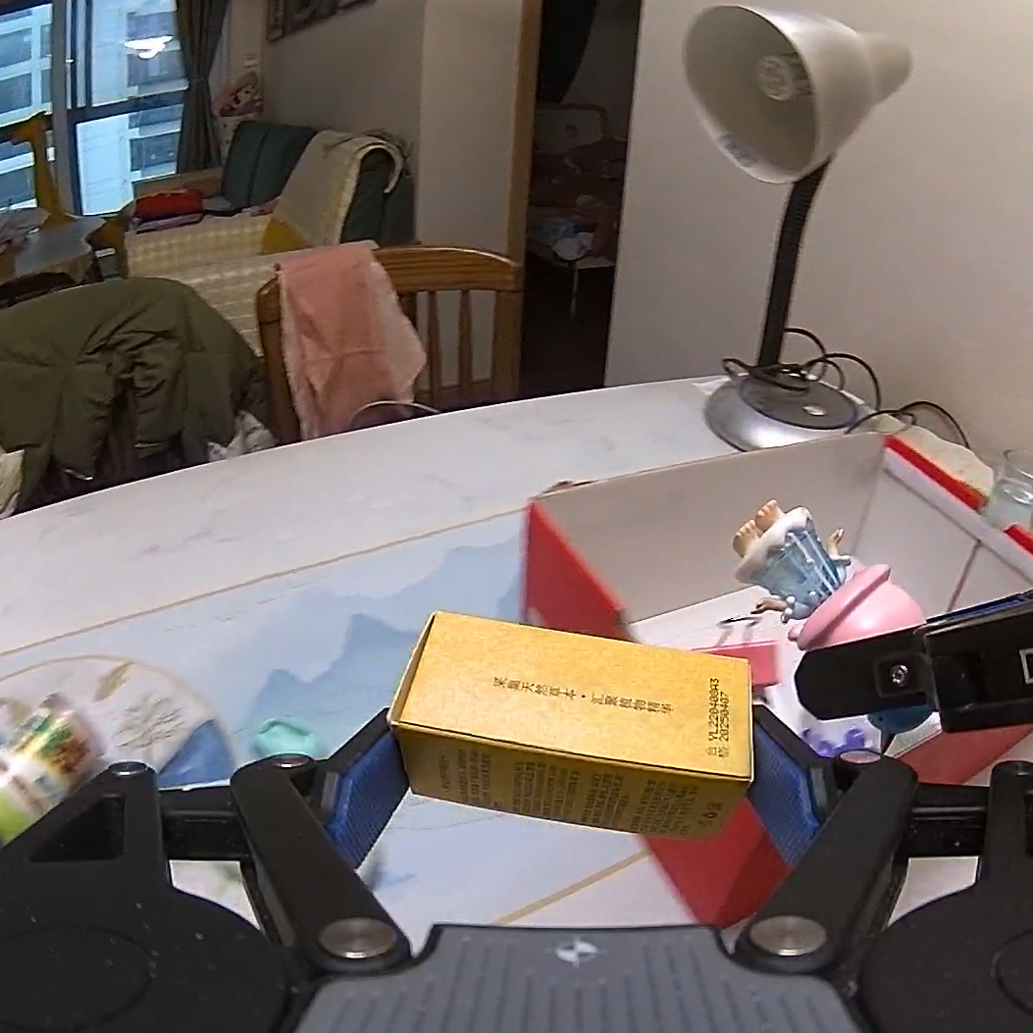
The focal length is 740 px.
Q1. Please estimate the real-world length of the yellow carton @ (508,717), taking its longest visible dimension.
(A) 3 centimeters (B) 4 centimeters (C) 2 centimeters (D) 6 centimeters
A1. D

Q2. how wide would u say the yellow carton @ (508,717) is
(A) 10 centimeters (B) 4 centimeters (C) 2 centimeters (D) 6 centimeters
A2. B

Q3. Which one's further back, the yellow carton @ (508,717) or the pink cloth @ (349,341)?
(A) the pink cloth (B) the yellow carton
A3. A

